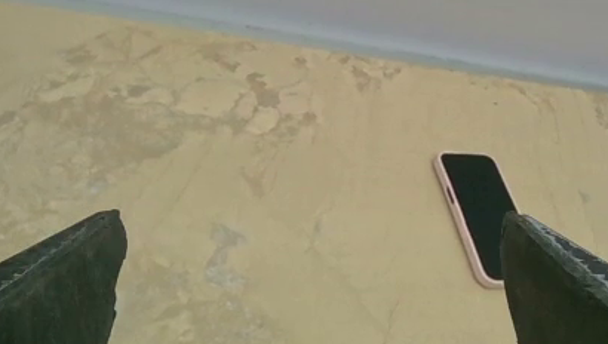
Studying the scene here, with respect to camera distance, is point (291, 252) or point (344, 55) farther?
point (344, 55)

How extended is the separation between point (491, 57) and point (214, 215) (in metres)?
0.45

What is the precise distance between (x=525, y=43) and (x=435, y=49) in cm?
12.4

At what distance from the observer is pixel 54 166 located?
0.53 meters

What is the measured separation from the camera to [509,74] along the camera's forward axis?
814 mm

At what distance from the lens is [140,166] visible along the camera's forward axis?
0.55 metres

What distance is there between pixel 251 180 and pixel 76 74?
0.19m

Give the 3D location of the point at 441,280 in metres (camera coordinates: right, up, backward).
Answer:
(0.124, -0.097, -0.576)

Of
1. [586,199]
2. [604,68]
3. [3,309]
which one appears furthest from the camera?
[604,68]

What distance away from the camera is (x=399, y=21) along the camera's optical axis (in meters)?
0.74

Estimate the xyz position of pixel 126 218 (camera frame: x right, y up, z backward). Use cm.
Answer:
(-13.9, -3.6, -51.9)

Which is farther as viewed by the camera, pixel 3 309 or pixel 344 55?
pixel 344 55

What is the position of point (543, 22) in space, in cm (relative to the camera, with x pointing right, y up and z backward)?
(30.2, 18.7, -76.9)

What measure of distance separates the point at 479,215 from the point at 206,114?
0.28m

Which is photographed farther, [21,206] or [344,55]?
[344,55]

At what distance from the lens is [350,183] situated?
61.1cm

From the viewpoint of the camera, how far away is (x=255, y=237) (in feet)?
1.79

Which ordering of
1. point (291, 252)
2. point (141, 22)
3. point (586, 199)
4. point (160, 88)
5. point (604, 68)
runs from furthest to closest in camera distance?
point (604, 68) > point (586, 199) > point (141, 22) > point (160, 88) > point (291, 252)

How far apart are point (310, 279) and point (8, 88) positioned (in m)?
0.31

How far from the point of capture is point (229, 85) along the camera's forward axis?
0.64 meters

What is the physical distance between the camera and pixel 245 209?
21.96 inches

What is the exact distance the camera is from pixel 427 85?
73.5cm

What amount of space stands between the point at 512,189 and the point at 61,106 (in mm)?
455
